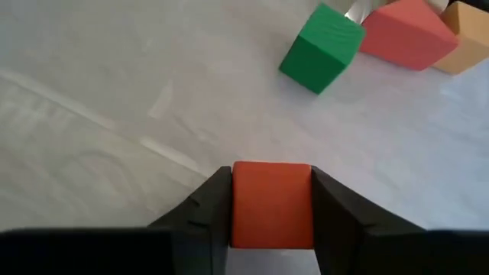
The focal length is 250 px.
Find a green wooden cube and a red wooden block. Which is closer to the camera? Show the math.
Green wooden cube: at (321, 47), depth ≈ 12.5 cm
Red wooden block: at (404, 34), depth ≈ 14.9 cm
Comparison: 12.5 < 14.9
Closer to the camera: green wooden cube
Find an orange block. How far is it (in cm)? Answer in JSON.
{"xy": [466, 27], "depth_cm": 15.2}
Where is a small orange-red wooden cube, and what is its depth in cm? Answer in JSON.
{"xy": [271, 204], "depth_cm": 8.8}
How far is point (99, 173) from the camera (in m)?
0.114
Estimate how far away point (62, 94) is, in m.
0.123
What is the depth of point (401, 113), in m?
0.166
